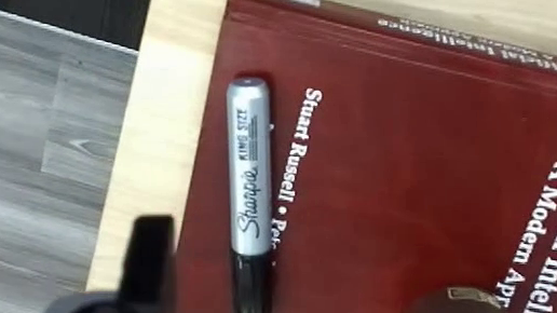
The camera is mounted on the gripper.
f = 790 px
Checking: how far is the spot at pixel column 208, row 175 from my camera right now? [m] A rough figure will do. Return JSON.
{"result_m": 0.41}
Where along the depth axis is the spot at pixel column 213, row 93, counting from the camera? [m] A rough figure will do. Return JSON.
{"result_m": 0.40}
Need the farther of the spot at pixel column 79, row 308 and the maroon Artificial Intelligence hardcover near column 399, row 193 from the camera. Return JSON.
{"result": "maroon Artificial Intelligence hardcover near column 399, row 193"}
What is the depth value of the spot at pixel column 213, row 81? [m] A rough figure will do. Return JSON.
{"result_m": 0.39}
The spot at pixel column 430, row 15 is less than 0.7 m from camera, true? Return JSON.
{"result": true}
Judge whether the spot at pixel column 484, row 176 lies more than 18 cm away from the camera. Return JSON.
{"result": true}
